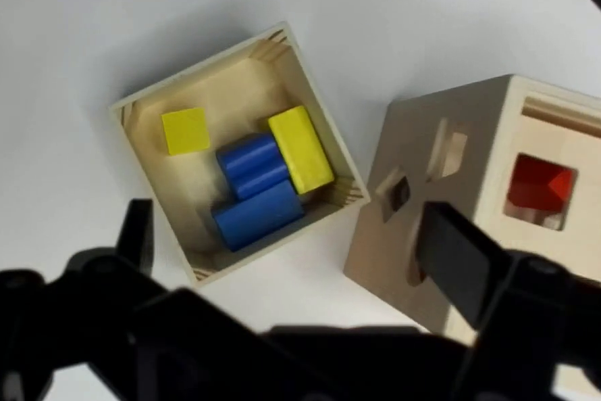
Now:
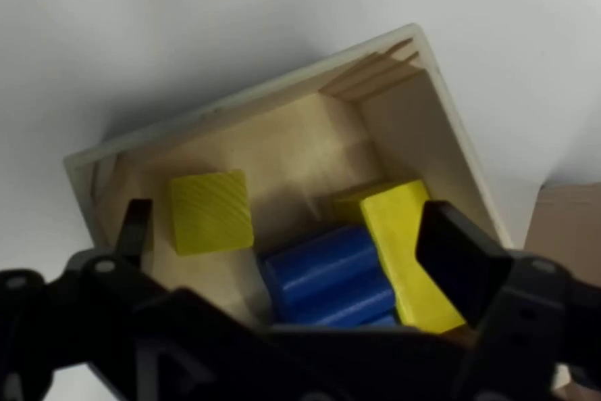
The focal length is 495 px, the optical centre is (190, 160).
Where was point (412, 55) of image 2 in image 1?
[283, 38]
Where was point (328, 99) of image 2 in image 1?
[255, 61]
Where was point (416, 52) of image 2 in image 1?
[285, 37]
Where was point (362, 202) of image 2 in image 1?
[269, 119]
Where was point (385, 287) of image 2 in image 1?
[283, 164]
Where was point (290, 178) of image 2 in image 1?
[234, 109]
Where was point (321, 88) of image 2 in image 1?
[249, 56]
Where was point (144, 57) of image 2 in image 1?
[143, 44]
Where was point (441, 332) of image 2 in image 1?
[316, 187]
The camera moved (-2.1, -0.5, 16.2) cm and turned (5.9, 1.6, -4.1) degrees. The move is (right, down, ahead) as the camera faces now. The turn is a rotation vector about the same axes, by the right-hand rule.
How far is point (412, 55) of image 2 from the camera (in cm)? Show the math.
Same point in image 1: (283, 38)
Lens distortion: small
With the camera's turn undone = (283, 38) rotated by (-5.9, -1.6, 4.1) degrees = (274, 98)
Disparity in x = 274 − 412 = -138 px
Pixels from centre = 274 − 190 = 84 px
Depth = (focal length × move right − pixels from centre × move ahead) ÷ disparity = (495 × (-2.1) − 84 × 16.2) ÷ (-138) = (-1039.5 − 1360.8) ÷ (-138) = -2400.3 ÷ (-138) = 17.4 cm
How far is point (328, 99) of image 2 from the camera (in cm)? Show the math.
Same point in image 1: (255, 61)
Lens distortion: small
With the camera's turn undone = (255, 61) rotated by (-5.9, -1.6, 4.1) degrees = (245, 118)
Disparity in x = 245 − 328 = -83 px
Pixels from centre = 245 − 190 = 55 px
Depth = (focal length × move right − pixels from centre × move ahead) ÷ disparity = (495 × (-2.1) − 55 × 16.2) ÷ (-83) = (-1039.5 − 891) ÷ (-83) = -1930.5 ÷ (-83) = 23.3 cm
